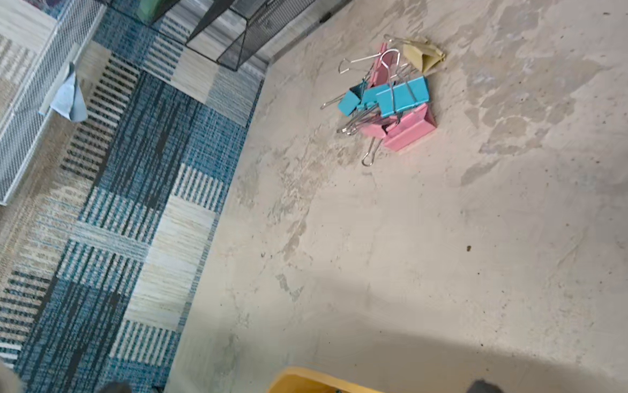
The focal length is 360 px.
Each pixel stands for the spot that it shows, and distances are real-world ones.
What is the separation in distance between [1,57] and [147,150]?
0.926 ft

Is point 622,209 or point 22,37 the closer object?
point 622,209

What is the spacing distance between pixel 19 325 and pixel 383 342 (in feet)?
2.19

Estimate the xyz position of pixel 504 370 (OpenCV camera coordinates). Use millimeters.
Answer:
(122, 105, 238)

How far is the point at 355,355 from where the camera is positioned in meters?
0.34

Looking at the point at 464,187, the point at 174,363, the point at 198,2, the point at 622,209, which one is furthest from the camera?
the point at 198,2

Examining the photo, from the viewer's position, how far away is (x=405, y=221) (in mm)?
351

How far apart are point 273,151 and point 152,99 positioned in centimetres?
31.7

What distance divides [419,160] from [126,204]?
615 millimetres

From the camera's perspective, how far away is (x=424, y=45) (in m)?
0.41

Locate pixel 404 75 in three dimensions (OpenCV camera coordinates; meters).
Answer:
(0.103, -0.129, 0.422)

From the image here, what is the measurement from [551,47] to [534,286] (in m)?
0.18

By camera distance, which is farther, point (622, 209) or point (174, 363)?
point (174, 363)

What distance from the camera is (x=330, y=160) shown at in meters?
0.50

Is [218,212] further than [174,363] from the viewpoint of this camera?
Yes

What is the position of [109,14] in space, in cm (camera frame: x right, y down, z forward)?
(-42.5, -34.9, 73.3)

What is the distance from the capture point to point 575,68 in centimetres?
27.4

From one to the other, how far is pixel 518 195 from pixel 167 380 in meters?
0.68

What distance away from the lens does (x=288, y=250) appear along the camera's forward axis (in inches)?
19.75

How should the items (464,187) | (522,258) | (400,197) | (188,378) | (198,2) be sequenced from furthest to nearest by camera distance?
(198,2) → (188,378) → (400,197) → (464,187) → (522,258)

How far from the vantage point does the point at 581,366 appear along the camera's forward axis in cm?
20.9

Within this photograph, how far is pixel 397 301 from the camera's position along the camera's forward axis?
325 millimetres

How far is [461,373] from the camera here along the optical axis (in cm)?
25.9
